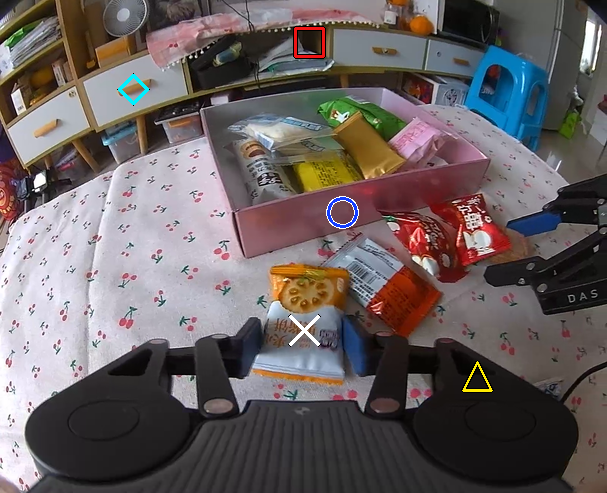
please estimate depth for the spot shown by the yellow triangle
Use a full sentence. Looking through the camera, the spot shown by the yellow triangle is about 6.5 cm away.
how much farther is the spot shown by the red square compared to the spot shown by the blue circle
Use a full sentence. The depth offset of the spot shown by the red square relative to the spot shown by the blue circle is 73.9 cm.
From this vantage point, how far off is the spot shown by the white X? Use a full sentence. Along the camera's viewing axis, the spot shown by the white X is 14.4 cm out.
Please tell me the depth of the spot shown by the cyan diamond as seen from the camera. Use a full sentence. The spot shown by the cyan diamond is at a depth of 69.5 cm.
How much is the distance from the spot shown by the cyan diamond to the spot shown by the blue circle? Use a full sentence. Measured point to point, the spot shown by the cyan diamond and the spot shown by the blue circle are 93.6 cm apart.
